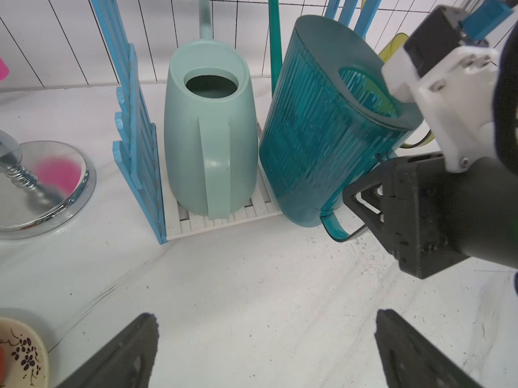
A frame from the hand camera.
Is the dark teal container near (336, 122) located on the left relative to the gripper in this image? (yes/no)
no
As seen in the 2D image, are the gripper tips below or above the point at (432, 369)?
In the 2D image, the gripper tips are above the point at (432, 369).
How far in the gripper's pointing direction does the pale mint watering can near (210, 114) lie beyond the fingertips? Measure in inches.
Roughly 6.3 inches.
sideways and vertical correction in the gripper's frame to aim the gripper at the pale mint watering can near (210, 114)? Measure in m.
Shift 0.042 meters to the left and 0.051 meters up.
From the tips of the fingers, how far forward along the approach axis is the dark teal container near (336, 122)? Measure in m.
0.141 meters from the fingertips.
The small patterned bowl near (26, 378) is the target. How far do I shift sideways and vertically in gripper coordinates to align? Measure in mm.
To line the gripper up with the small patterned bowl near (26, 378) in its own frame, it should move 224 millimeters to the left and 165 millimeters down.
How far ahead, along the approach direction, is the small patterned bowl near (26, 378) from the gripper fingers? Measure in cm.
That'd be 5.7 centimeters.
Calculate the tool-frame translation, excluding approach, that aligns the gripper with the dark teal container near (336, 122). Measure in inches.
The alignment correction needed for the dark teal container near (336, 122) in the gripper frame is 2.8 inches to the right and 1.9 inches up.
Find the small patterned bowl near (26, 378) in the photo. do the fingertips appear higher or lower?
The fingertips are higher in the photo.
